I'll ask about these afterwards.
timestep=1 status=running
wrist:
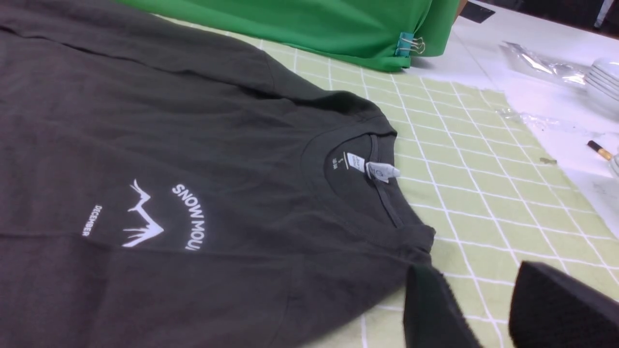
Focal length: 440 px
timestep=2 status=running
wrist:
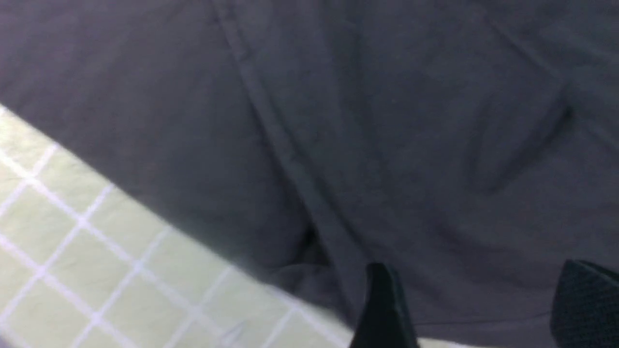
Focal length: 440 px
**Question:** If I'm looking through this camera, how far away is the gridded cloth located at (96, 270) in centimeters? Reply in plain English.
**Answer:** I'd say 28.4 centimeters.

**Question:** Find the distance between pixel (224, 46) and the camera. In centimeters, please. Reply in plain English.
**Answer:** 30.2 centimeters or so.

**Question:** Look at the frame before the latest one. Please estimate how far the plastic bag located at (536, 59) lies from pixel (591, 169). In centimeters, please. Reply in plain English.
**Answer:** 34.2 centimeters or so.

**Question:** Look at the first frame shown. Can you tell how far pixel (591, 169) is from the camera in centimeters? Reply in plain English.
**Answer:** It's 53.3 centimeters away.

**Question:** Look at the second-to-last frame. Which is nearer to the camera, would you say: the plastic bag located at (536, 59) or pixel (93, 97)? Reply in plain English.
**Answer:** That's pixel (93, 97).

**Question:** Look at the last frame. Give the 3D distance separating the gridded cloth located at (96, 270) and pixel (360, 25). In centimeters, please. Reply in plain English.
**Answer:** My estimate is 23.7 centimeters.

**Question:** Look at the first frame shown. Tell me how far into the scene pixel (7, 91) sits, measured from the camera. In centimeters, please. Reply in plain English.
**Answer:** About 38.1 centimeters.

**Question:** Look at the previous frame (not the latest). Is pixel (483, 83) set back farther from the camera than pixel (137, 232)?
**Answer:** yes

